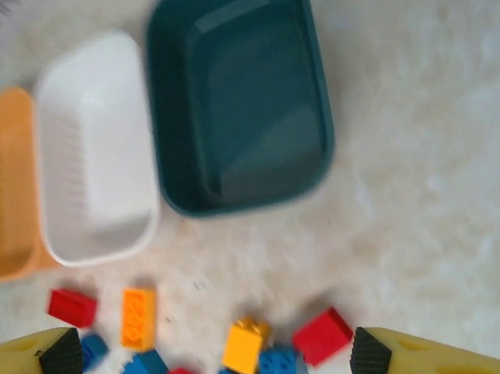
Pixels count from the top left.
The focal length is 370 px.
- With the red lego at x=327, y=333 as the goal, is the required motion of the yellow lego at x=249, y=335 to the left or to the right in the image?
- Right.
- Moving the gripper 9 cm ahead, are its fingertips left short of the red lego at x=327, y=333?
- Yes.
